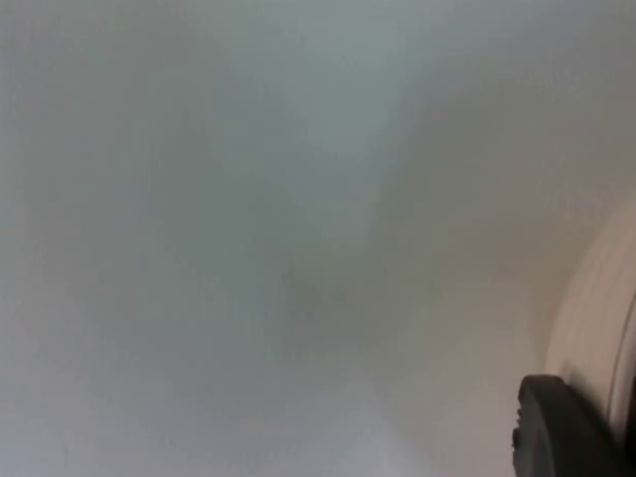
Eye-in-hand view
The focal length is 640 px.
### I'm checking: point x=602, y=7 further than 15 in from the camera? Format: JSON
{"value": false}

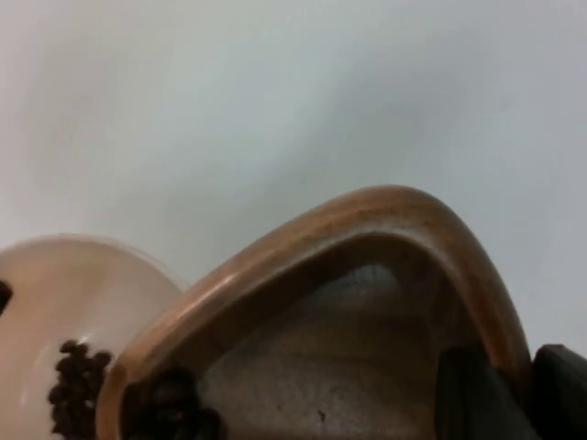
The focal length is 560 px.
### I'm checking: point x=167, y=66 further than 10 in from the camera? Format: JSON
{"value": true}

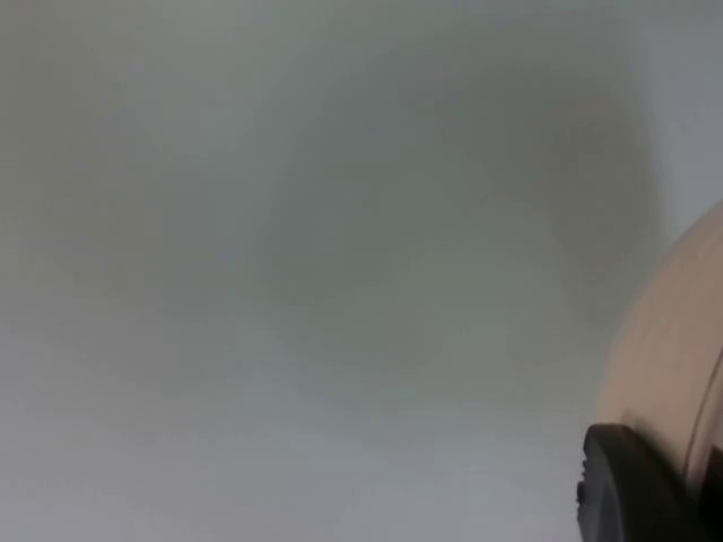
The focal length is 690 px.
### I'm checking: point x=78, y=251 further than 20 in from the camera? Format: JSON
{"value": false}

